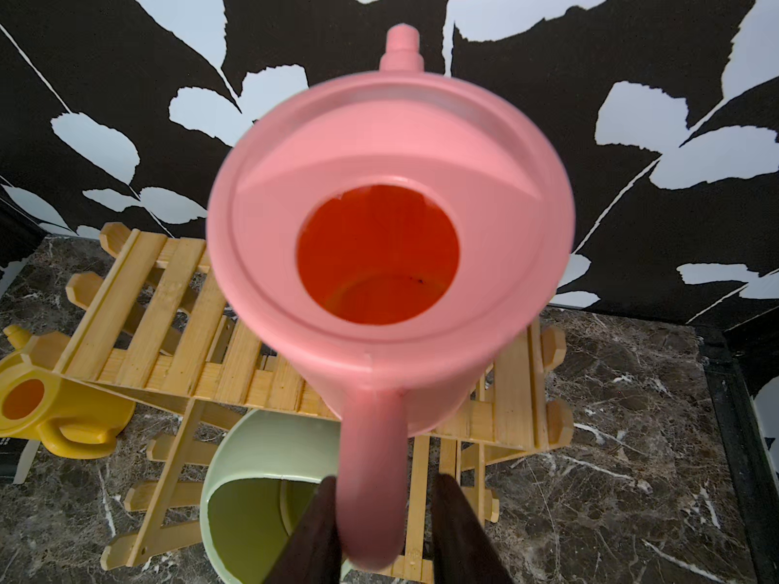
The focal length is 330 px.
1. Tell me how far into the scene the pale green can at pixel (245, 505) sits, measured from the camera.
Approximately 0.231m.
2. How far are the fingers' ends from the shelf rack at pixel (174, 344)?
Approximately 0.181m.
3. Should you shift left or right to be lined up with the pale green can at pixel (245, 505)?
Left.
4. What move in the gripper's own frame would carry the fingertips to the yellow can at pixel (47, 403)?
0.361m left, 0.160m down and 0.201m forward.
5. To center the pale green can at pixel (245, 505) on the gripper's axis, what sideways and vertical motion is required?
0.099m left and 0.137m down.
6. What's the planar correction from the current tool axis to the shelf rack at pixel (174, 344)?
0.137m left and 0.031m down.
